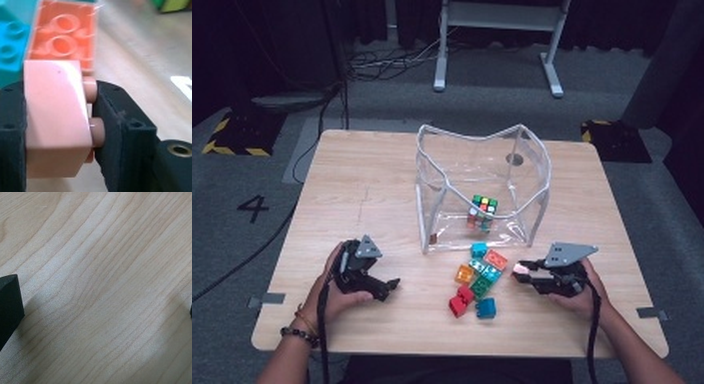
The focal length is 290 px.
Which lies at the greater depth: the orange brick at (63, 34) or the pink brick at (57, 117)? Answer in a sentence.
Looking at the orange brick at (63, 34) and the pink brick at (57, 117), the one further back is the orange brick.
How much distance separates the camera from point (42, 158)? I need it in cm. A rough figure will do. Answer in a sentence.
The z-distance from the camera to point (42, 158) is 9 cm.
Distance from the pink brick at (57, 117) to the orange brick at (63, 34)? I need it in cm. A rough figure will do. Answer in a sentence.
The orange brick at (63, 34) and the pink brick at (57, 117) sit about 7 cm from each other.
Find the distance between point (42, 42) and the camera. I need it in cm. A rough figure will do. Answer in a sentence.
From the viewpoint of this photo, point (42, 42) is 14 cm away.
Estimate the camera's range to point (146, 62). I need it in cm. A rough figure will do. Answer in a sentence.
From where the picture was taken, point (146, 62) is about 18 cm away.
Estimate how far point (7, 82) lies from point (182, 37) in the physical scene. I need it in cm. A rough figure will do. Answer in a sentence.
Point (182, 37) and point (7, 82) sit about 12 cm from each other.
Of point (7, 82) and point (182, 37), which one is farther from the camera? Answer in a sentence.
Looking at point (182, 37) and point (7, 82), the one further back is point (182, 37).
